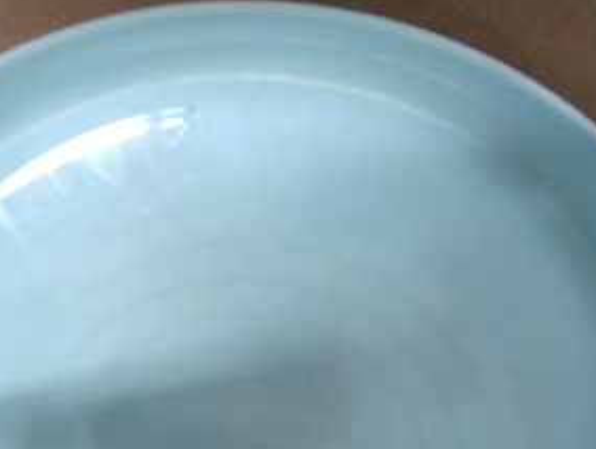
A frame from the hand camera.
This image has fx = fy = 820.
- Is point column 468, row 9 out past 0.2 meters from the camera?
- no
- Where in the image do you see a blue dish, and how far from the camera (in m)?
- column 588, row 296, 0.15 meters
